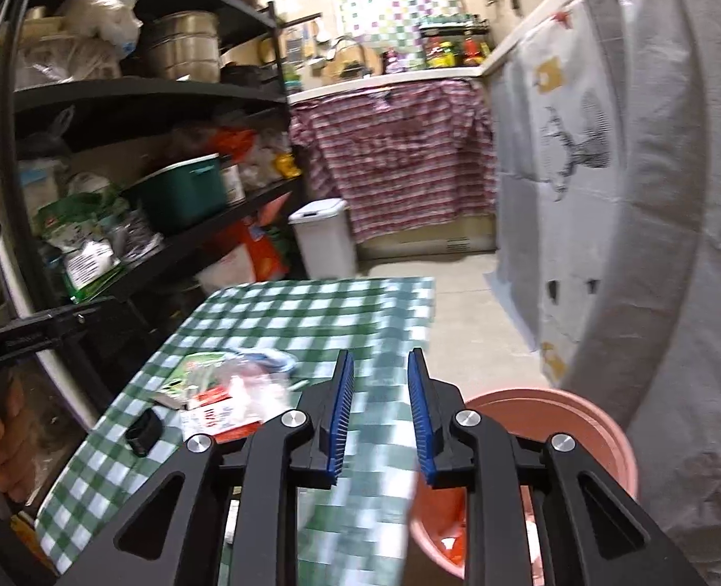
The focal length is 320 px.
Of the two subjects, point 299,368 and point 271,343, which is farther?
point 271,343

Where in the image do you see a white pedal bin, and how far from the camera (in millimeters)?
[322,240], 1180 millimeters

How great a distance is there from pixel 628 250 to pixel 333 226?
996 mm

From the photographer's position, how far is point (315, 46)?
1.452 metres

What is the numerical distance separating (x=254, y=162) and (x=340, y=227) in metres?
0.429

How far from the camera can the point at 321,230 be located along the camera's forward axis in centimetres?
115.6

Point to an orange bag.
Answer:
(457,552)

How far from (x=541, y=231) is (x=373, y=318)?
17.56 inches

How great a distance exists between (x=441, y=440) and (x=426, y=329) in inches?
14.97

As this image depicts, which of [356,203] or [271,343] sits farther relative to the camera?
[356,203]

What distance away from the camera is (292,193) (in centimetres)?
129.0

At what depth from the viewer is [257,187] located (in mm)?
1078

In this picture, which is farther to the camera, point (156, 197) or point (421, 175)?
point (421, 175)

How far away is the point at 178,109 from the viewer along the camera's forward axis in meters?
0.687

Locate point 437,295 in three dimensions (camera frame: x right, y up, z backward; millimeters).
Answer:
(283, -9, -1136)

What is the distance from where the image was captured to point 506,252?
3.332 feet

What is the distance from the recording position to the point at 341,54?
4.325ft

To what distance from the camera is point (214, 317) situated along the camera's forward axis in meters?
0.585

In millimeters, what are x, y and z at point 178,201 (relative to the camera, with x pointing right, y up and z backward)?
(-434, 213, -634)
